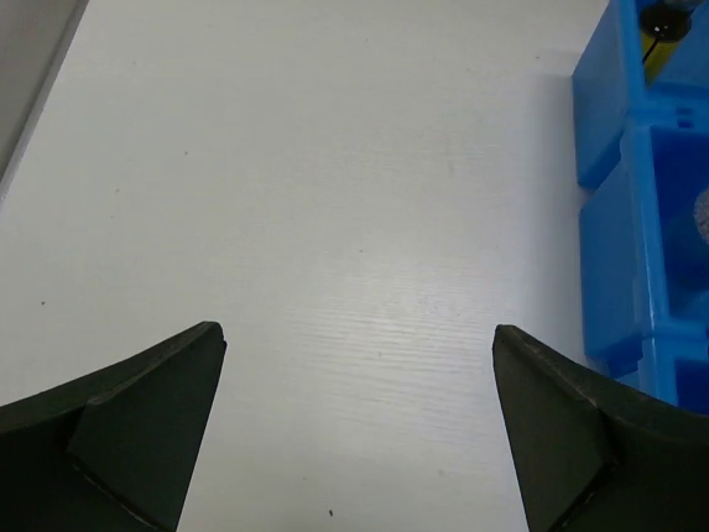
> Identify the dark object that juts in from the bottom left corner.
It is one of the gripper's fingers.
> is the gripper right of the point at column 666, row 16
No
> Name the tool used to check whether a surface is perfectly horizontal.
A spirit level
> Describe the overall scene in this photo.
A mostly bare, pale surface with a few small dark specks fills most of the view. Several blue plastic bins stand in a row along the right side, with items partly visible inside. Two dark gripper fingers reach in from the lower left and lower right corners.
